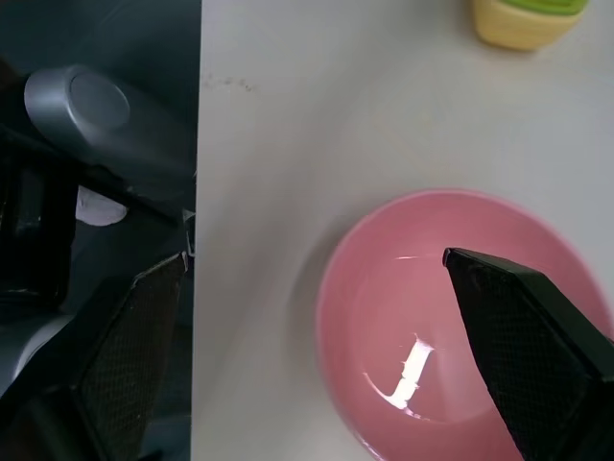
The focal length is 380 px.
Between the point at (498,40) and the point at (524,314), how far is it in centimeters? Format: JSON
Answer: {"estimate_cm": 26.9}
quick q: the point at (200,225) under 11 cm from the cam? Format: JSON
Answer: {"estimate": false}
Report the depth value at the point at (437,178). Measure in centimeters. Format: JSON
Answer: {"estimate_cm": 24.3}
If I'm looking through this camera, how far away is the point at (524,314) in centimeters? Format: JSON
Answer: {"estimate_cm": 7.1}
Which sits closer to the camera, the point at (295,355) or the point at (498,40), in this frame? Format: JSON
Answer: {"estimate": "point at (295,355)"}
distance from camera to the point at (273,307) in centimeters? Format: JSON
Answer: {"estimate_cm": 21.8}
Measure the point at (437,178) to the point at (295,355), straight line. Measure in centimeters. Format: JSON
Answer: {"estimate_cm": 14.1}
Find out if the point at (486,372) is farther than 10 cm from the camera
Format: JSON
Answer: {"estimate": false}
